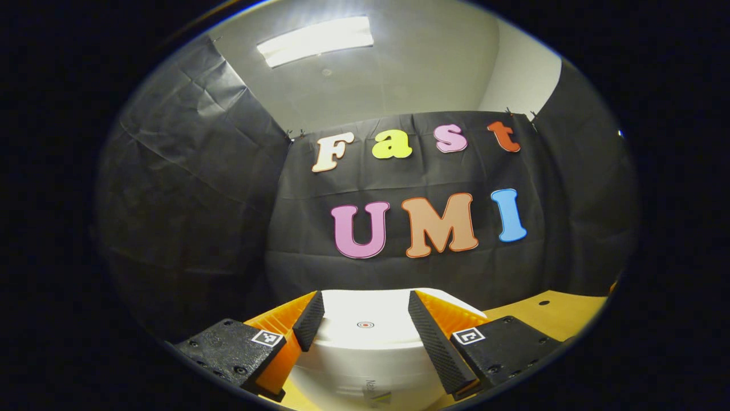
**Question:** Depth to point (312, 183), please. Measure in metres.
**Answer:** Maybe 1.004 m.

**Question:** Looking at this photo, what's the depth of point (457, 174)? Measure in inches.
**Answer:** I'd say 31.3 in.

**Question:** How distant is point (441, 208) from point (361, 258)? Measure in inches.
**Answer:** ~17.8 in

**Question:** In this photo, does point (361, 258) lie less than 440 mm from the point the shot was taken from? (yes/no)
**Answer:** No.

